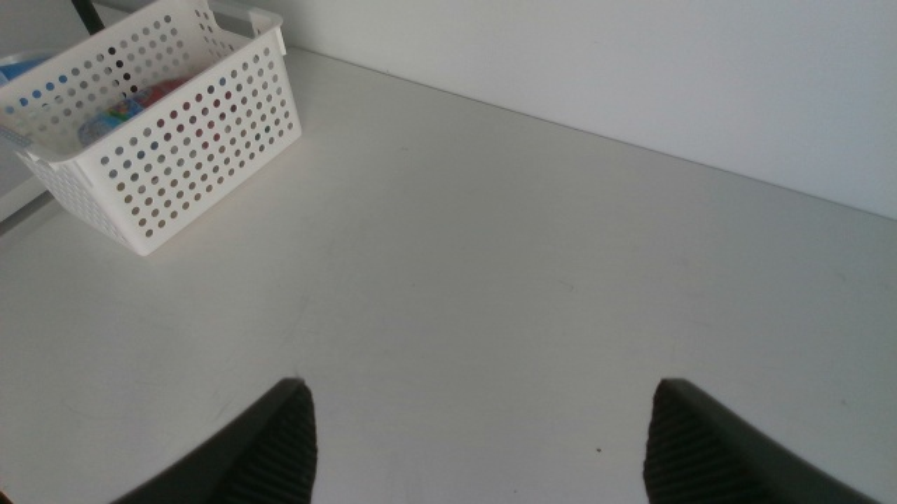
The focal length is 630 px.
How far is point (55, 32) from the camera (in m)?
0.93
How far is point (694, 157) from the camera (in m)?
0.67
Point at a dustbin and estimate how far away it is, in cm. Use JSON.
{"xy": [182, 133], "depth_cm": 62.1}
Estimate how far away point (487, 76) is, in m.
0.76
